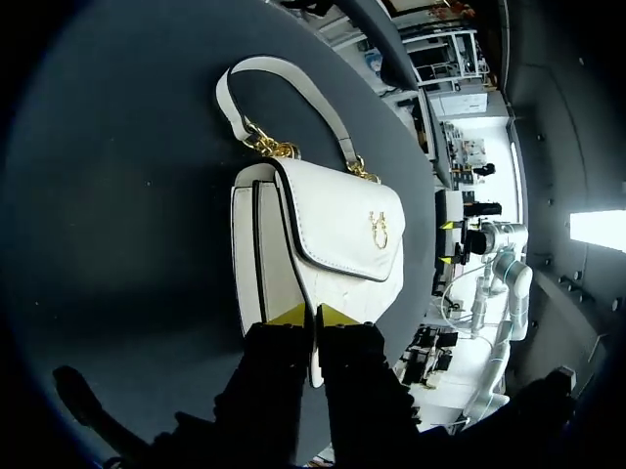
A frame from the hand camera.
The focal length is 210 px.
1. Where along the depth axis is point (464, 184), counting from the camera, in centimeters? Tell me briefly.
The distance between the lens and point (464, 184) is 383.9 cm.
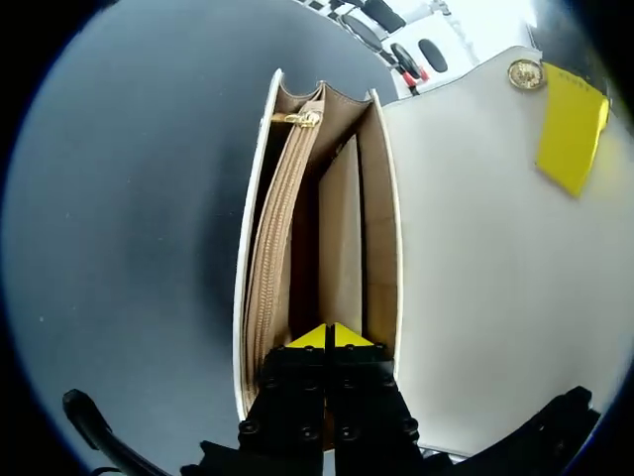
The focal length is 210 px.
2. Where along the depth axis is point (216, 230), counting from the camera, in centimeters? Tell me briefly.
The distance between the lens and point (216, 230) is 15.8 cm.
